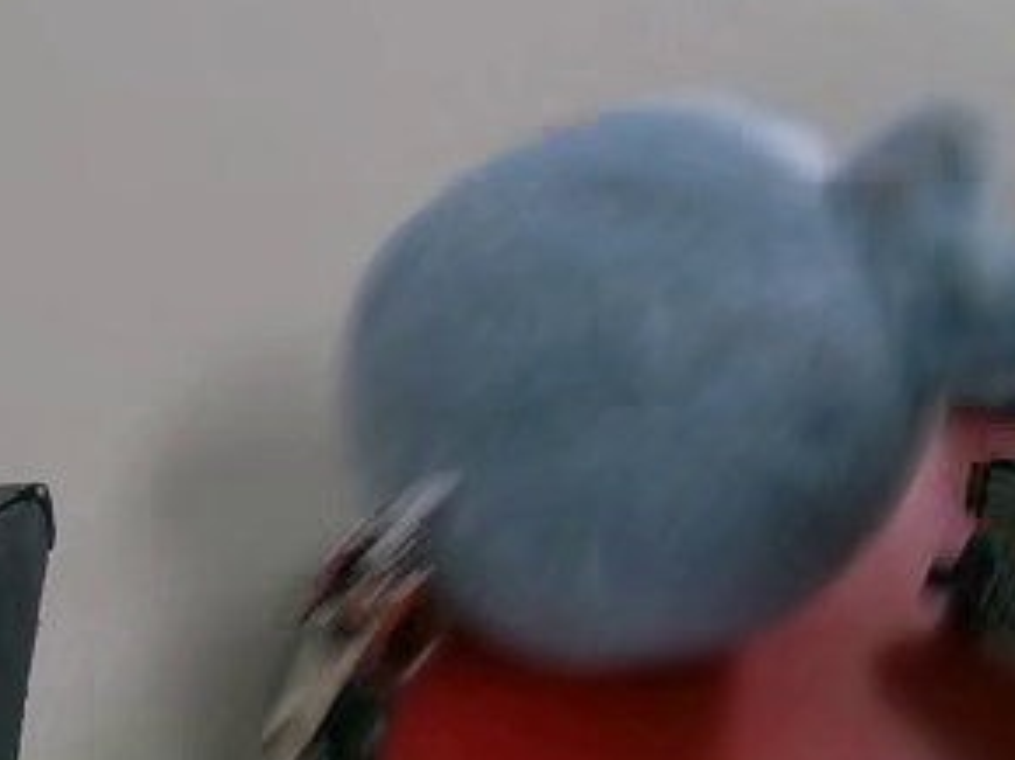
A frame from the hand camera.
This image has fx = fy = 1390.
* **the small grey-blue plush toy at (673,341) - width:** 8 cm
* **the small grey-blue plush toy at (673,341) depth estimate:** 17 cm
